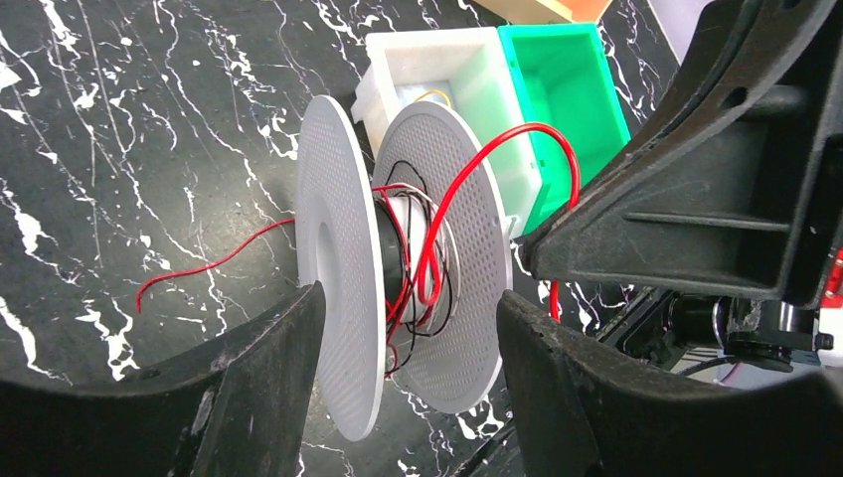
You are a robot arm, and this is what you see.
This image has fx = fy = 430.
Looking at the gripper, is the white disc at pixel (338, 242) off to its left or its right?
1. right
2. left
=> 2. left
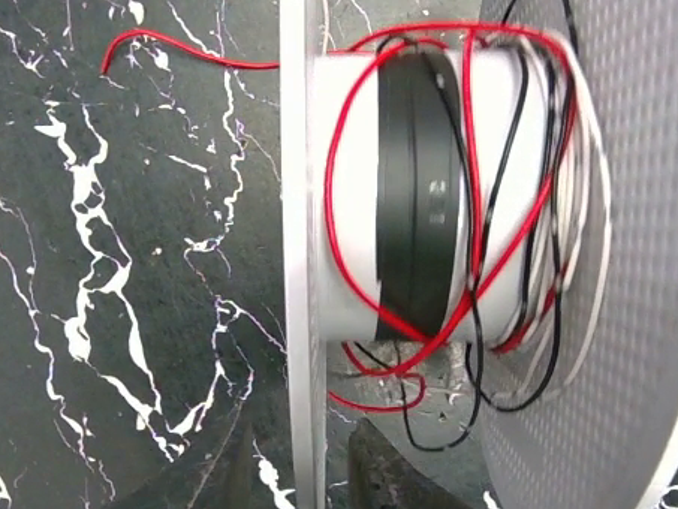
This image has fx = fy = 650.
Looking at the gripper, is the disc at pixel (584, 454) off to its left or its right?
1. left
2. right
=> 2. right
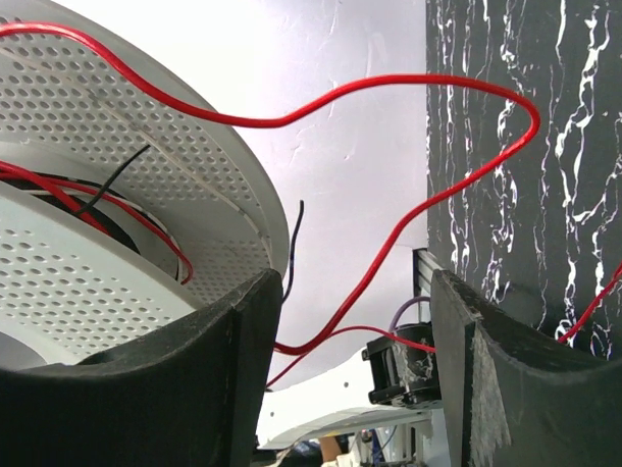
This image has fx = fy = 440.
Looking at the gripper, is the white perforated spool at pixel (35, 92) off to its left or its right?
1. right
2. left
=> 2. left
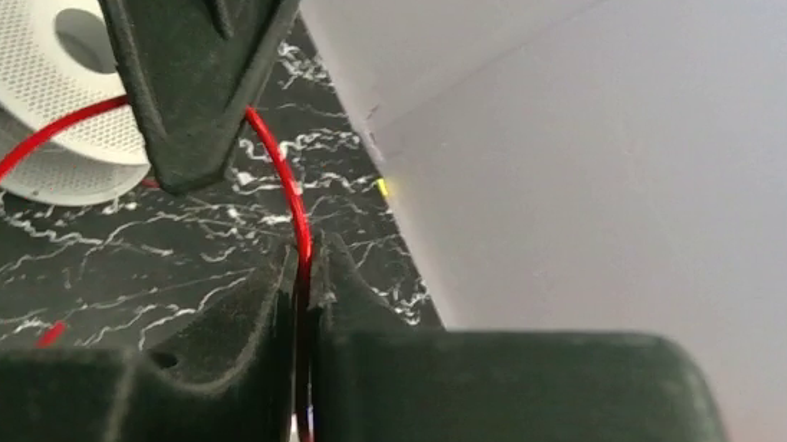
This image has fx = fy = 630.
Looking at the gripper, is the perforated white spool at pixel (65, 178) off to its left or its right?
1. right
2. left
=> 2. left
